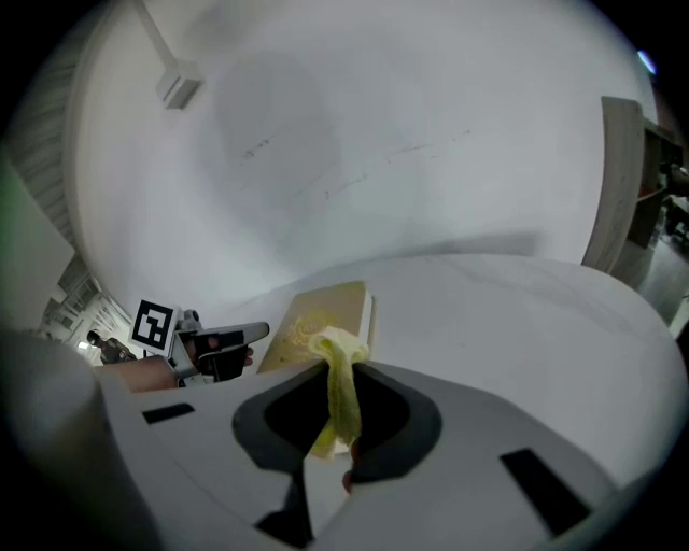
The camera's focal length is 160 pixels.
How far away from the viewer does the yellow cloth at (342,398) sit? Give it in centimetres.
~9.0 cm
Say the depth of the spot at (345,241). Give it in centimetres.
~36.3 cm
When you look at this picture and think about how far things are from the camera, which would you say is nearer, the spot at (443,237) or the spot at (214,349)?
the spot at (214,349)
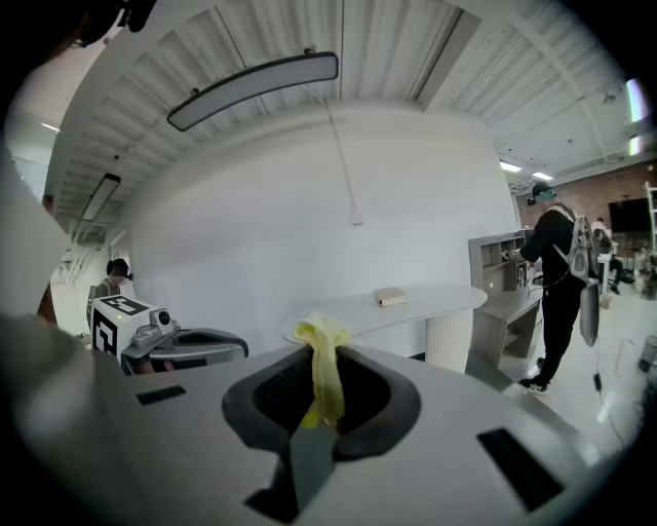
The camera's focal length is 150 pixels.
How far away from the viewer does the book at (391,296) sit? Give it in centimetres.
~86.3 cm
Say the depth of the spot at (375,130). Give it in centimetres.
~108.2 cm
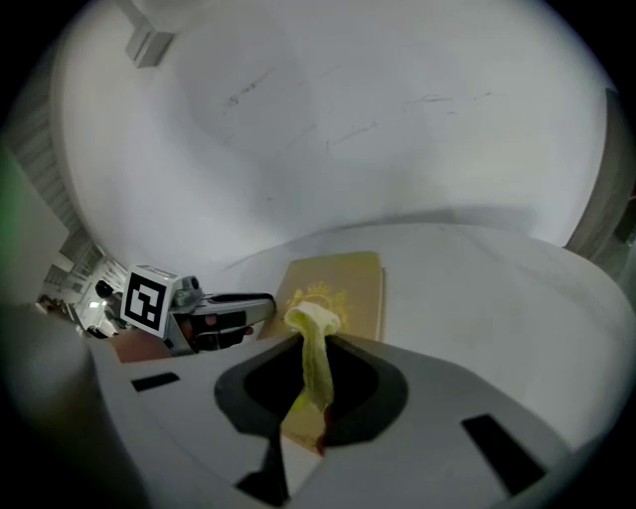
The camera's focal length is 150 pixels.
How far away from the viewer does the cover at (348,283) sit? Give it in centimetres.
~17.6 cm
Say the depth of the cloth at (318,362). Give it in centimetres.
~8.5 cm
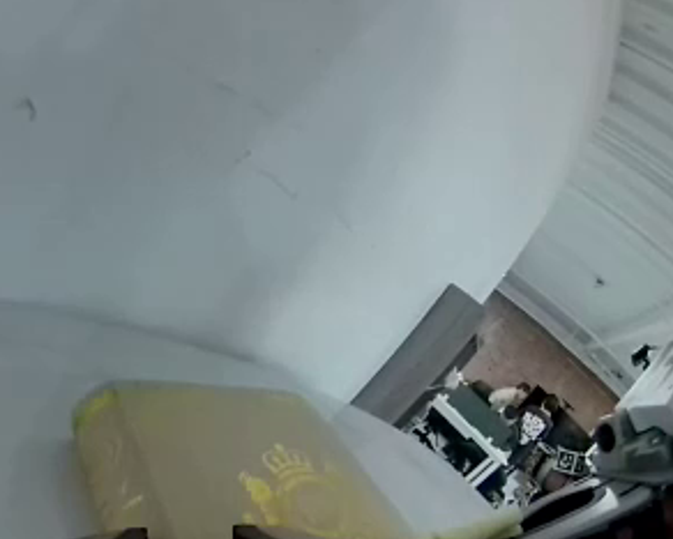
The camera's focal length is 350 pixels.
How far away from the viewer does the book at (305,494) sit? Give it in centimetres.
~13.0 cm
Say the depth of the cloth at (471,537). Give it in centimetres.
~15.6 cm
